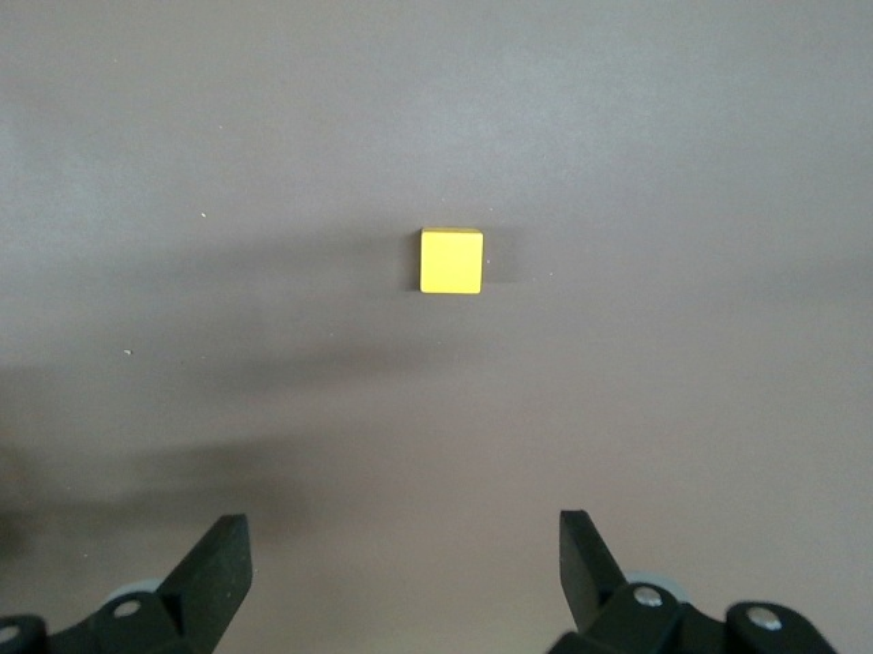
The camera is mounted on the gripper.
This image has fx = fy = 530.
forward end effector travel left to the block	28.1 centimetres
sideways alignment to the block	2.2 centimetres right
